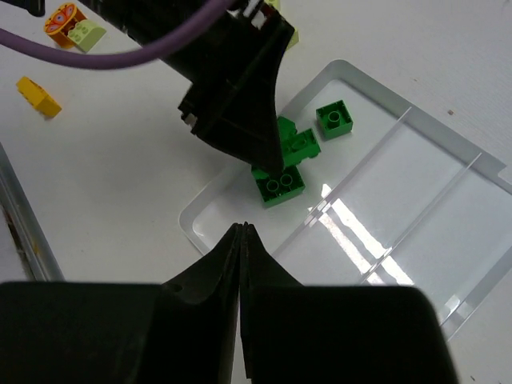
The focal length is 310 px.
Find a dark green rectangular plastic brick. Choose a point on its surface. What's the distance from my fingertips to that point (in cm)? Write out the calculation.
Where the fingertips would meet: at (242, 231), depth ~ 14.9 cm
Dark green rectangular plastic brick: at (280, 188), depth ~ 34.3 cm
Ahead = object depth - fingertip depth = 34.3 - 14.9 = 19.4 cm
Right of the fingertips ~ 3.3 cm
Down from the fingertips ~ -2.6 cm
Distance = sqrt(ahead**2 + right**2 + down**2) = sqrt(19.4**2 + 3.3**2 + (-2.6)**2) = 19.8 cm
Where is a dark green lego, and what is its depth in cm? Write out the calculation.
Location: (334, 119)
Edge pixels: (329, 105), (340, 135)
Span in the image = sqrt((340 - 329)**2 + (135 - 105)**2) = 32 px
Actual span ~ 3.7 cm
Depth = focal length * actual span / span in the image = 310 * 3.7 / 32 = 35.8 cm
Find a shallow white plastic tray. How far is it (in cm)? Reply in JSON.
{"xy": [404, 203], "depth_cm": 33.1}
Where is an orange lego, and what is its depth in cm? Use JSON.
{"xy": [68, 15], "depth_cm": 47.7}
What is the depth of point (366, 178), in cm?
34.6
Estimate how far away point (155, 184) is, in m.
0.401
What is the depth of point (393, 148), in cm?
34.9
